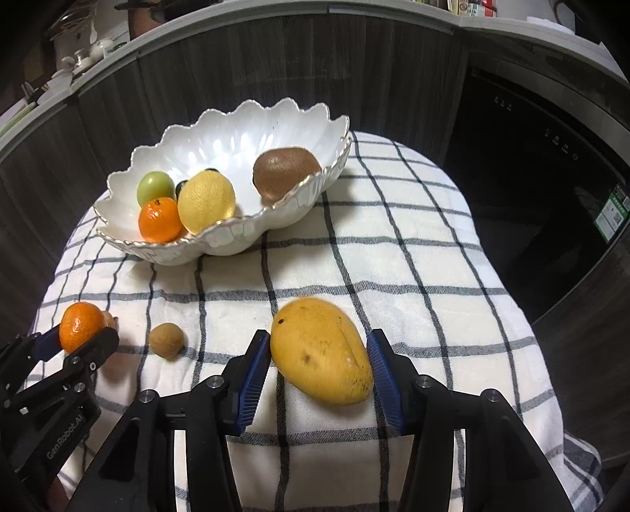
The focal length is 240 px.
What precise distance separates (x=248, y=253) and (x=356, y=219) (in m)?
0.10

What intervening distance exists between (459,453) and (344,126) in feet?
0.96

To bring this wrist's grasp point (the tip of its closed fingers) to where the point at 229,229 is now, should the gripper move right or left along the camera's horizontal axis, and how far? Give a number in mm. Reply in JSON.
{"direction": "left", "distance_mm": 54}

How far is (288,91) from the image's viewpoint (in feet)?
1.85

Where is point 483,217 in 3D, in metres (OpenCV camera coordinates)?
(0.493, -0.162, 0.596)

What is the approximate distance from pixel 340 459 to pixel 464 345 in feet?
0.38

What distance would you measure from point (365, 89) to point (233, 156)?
20.09 inches

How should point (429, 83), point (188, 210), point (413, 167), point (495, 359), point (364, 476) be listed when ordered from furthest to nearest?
point (429, 83), point (413, 167), point (188, 210), point (495, 359), point (364, 476)

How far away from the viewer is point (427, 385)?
69 mm

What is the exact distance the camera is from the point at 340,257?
20.1 centimetres

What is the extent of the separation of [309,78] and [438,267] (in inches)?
25.72

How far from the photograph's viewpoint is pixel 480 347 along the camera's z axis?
0.15 metres

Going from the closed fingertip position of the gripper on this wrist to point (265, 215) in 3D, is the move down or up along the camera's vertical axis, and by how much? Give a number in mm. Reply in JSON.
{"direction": "up", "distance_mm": 72}

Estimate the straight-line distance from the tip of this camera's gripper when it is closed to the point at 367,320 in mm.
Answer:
49

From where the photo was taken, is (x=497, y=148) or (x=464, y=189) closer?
(x=497, y=148)

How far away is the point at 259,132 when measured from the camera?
0.30 m

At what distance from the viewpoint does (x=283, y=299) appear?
0.588ft

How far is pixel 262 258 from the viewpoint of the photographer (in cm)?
20.2

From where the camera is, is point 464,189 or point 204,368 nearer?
point 204,368

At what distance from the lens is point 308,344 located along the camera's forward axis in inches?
3.97

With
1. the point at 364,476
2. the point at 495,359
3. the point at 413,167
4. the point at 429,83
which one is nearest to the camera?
the point at 364,476

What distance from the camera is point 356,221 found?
0.23 m

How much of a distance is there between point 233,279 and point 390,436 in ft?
0.54

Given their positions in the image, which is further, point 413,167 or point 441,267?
point 413,167

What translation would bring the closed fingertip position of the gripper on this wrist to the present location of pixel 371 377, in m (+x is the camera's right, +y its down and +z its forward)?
(0.022, 0.011, -0.030)

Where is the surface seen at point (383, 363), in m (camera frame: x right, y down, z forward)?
(0.025, 0.035, 0.086)

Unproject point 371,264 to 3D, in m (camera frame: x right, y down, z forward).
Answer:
(0.043, -0.006, 0.196)
